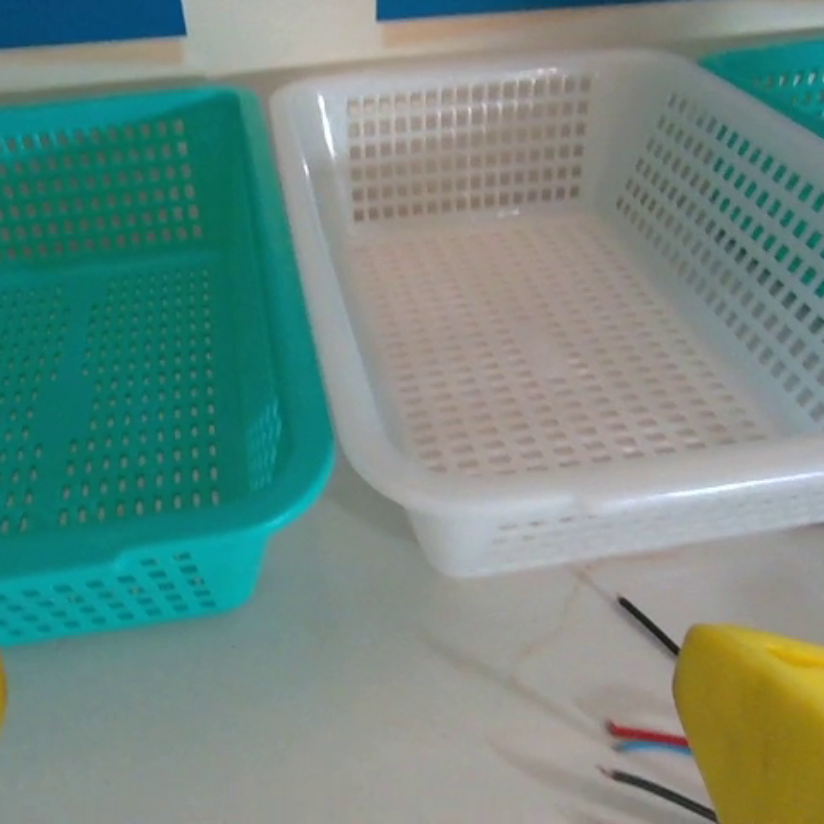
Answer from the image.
On the horizontal axis of the image, the gripper is positioned relative to the white basket at (589, 270) on the left.
Relative to the gripper, the teal basket at (52, 412) is on the left.
Sliding the teal basket at (52, 412) over to the white basket at (589, 270) would move it in the image in this vertical direction: up.
